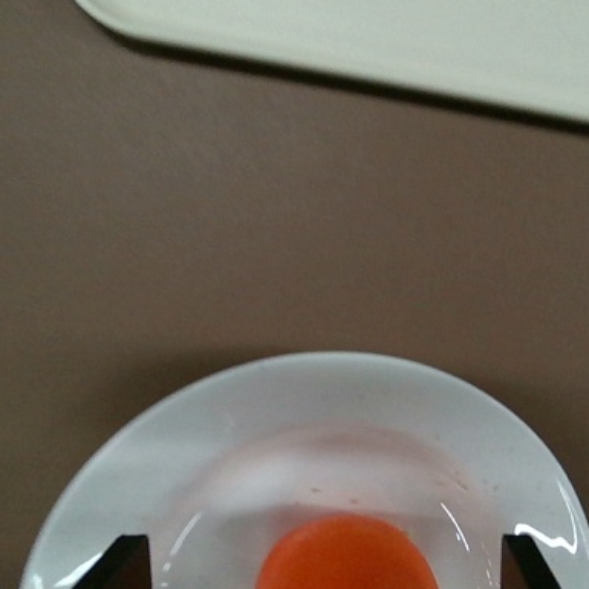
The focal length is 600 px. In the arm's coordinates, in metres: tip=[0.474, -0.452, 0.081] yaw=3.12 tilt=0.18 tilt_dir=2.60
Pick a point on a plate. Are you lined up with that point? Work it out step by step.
Plate: at (273, 445)
Where the gripper would land: (308, 442)
Gap right in the image ≈ -0.014 m
Gap up in the image ≈ 0.000 m
Image right, in the arm's axes = (cos(yaw), sin(yaw)) = (cos(3.12), sin(3.12)) = (-1.000, 0.022)
Image up, in the arm's axes = (-sin(yaw), cos(yaw)) = (-0.022, -1.000)
Move = gap right × image right + gap up × image up = -0.014 × (-1.000, 0.022) + 0.000 × (-0.022, -1.000) = (0.014, 0.000) m
Goal = tip + move = (0.474, -0.452) + (0.014, 0.000) = (0.488, -0.452) m
Distance to move = √(0.014² + 0.000²) = 0.014 m
Lined up (within 0.02 m)? 0.014 < 0.02, so yes
